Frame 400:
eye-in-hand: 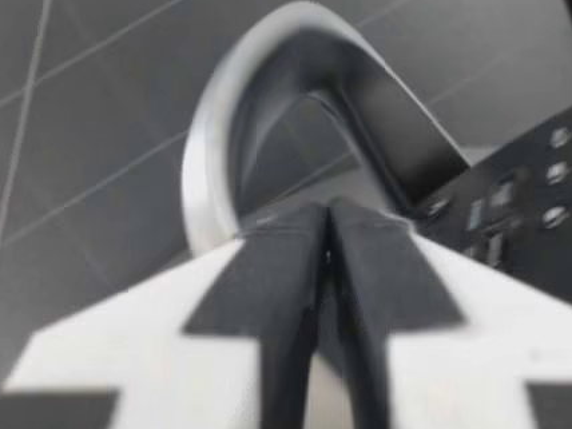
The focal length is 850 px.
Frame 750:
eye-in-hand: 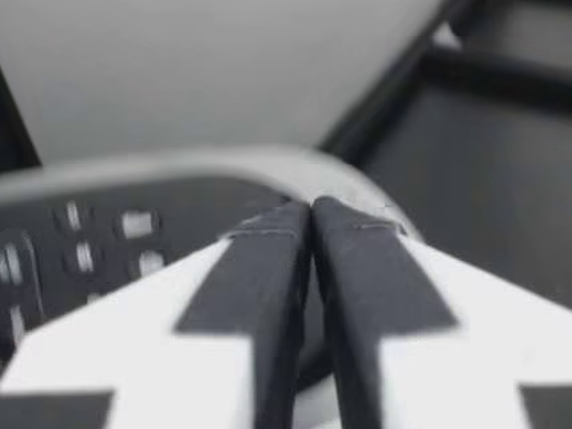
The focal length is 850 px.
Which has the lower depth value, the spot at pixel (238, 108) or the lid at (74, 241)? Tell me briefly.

The closer one is the lid at (74, 241).

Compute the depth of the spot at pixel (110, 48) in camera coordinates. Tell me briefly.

It's roughly 42.6 cm from the lens.

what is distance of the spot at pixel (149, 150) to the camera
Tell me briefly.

Somewhere near 47.2 cm.

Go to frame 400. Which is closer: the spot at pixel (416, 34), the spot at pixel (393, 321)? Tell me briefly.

The spot at pixel (393, 321) is closer.

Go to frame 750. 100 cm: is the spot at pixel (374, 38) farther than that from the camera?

No

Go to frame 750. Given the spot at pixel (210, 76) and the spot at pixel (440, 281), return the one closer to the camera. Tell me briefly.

That would be the spot at pixel (440, 281).

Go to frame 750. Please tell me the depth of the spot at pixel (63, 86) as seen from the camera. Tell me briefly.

About 40.8 cm from the camera.

